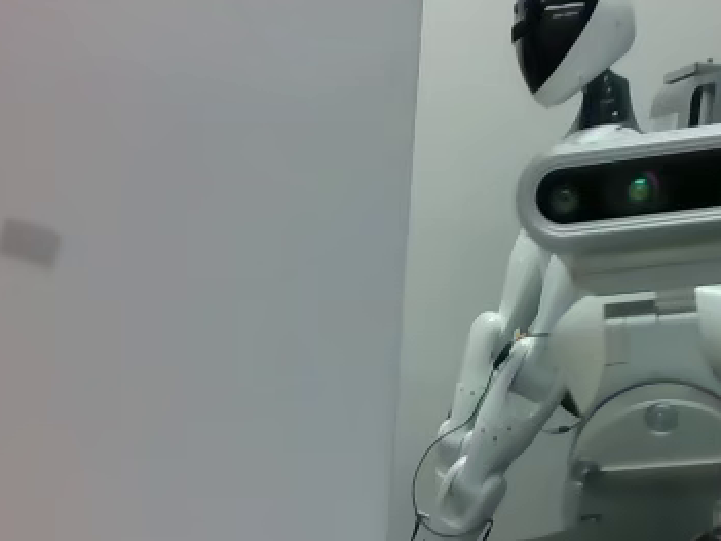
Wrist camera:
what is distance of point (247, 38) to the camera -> Somewhere near 67.6 cm.
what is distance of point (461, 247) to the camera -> Somewhere near 242.2 cm.
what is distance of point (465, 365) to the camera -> Somewhere near 208.3 cm.
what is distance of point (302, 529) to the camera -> Somewhere near 69.1 cm.
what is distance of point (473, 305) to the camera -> Somewhere near 243.8 cm.
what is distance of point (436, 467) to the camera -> Somewhere near 194.3 cm.
